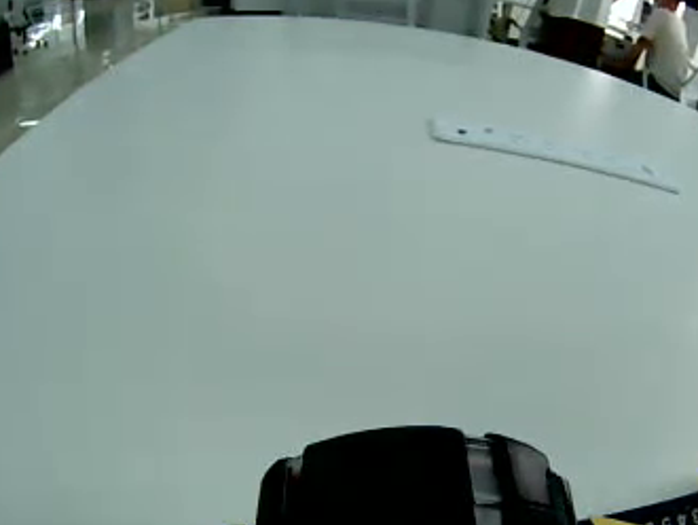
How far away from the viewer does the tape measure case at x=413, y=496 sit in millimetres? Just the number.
74

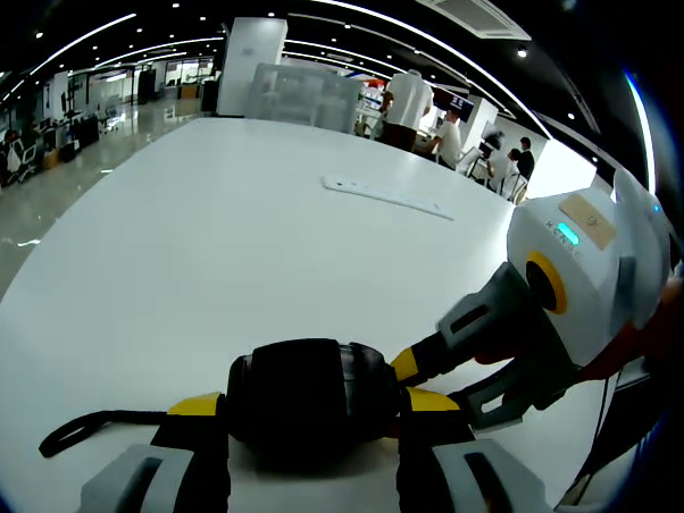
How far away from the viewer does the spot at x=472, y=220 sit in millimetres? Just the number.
467

